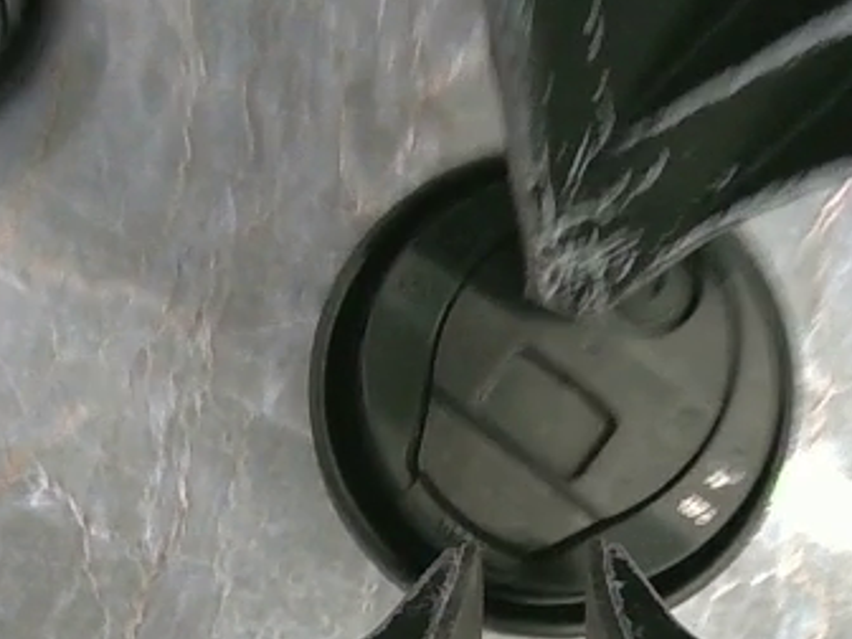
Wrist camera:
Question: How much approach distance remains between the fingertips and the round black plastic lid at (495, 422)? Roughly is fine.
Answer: 3 cm.

